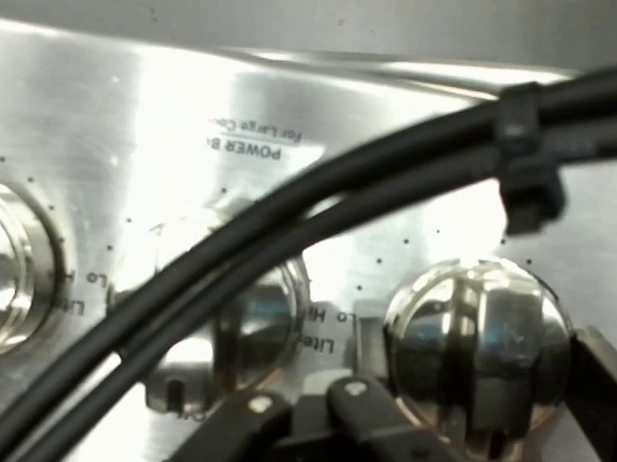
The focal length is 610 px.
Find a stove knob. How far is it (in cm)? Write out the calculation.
Position in the image: (480, 350)
Edges: (395, 293), (557, 401)
Span in the image = sqrt((557 - 395)^2 + (401 - 293)^2) = 195 px
Real span ≈ 5.0 cm
Distance from the camera = focal length * real span / span in the image = 610 * 5.0 / 195 = 15.6 cm
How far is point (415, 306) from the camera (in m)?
0.156
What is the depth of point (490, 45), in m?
1.023
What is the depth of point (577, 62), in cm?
102.4
